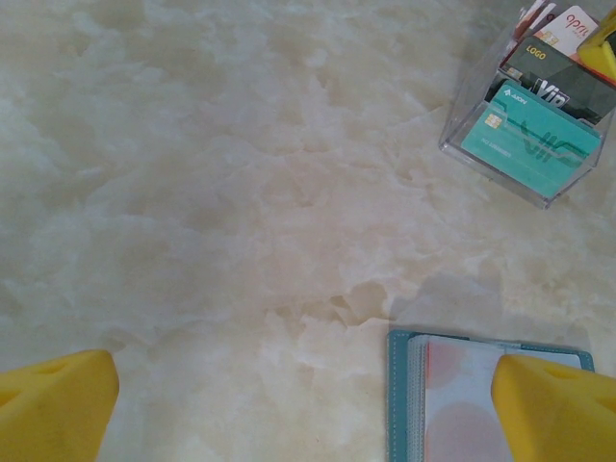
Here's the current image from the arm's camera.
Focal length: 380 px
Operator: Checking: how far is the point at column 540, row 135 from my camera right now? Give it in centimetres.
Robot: The point at column 540, row 135 sits about 27.7 centimetres away.
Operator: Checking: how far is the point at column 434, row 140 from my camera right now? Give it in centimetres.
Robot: The point at column 434, row 140 sits about 31.4 centimetres away.
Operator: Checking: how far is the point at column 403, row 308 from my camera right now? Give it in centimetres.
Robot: The point at column 403, row 308 sits about 25.3 centimetres away.
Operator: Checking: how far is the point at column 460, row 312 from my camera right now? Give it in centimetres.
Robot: The point at column 460, row 312 sits about 26.2 centimetres away.
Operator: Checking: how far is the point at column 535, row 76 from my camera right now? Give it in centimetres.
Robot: The point at column 535, row 76 sits about 27.9 centimetres away.
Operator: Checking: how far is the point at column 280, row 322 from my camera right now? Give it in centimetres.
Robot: The point at column 280, row 322 sits about 23.0 centimetres away.
